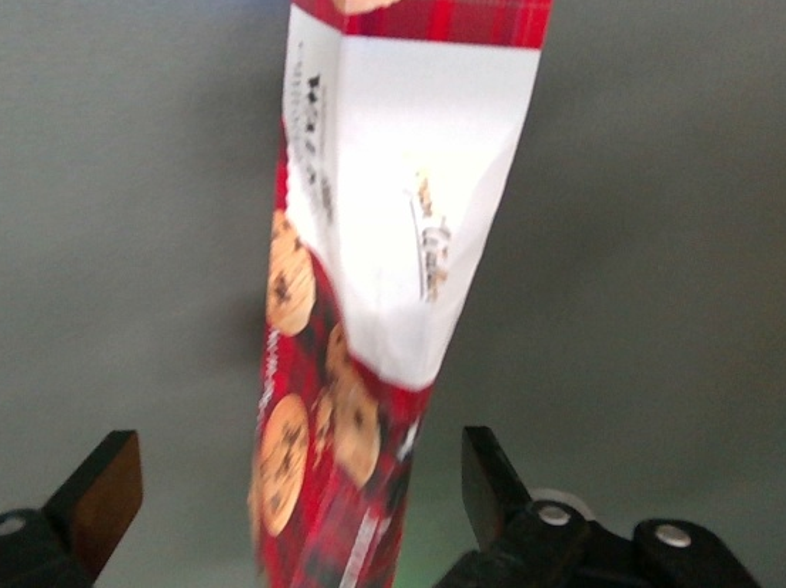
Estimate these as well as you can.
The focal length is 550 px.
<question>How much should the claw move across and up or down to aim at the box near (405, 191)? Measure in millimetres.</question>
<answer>Right by 25 millimetres, up by 73 millimetres</answer>
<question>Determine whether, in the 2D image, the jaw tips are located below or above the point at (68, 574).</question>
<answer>Above</answer>
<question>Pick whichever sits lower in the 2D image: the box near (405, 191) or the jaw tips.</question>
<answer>The jaw tips</answer>
